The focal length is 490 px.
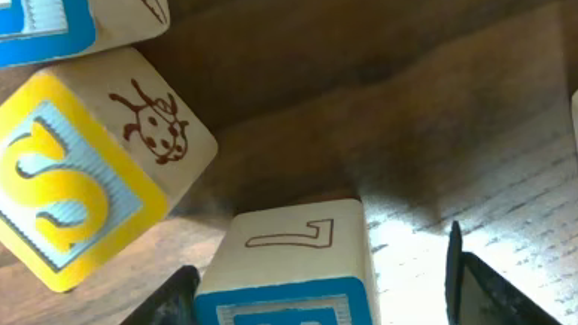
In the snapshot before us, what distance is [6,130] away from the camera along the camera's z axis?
81mm

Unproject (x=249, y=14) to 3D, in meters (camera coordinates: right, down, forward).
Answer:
(-0.008, -0.031, 0.099)

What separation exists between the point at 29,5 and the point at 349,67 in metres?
0.058

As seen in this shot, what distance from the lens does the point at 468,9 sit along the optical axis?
0.092m

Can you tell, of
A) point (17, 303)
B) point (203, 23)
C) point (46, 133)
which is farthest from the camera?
point (17, 303)

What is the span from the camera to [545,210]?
0.104m

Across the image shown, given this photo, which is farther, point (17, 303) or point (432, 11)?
point (17, 303)

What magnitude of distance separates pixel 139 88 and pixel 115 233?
0.028 m

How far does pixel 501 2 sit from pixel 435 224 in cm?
5.0

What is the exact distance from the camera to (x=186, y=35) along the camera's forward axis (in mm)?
102

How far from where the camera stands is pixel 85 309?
0.424ft

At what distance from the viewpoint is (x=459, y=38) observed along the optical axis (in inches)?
3.72

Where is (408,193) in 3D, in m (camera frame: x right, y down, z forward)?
(0.027, 0.007, 0.107)

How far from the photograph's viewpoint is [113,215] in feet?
0.274

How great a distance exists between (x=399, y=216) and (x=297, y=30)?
0.047 metres

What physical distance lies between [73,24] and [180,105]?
0.034 m

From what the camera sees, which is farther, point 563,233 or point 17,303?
point 17,303

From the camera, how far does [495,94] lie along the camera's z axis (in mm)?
97

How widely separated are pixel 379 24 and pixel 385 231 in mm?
46

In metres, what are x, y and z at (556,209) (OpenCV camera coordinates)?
(0.059, 0.010, 0.104)

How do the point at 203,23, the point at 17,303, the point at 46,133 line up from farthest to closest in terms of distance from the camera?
the point at 17,303
the point at 203,23
the point at 46,133

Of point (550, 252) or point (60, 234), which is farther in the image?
point (550, 252)

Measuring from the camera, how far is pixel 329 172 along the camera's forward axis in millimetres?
108
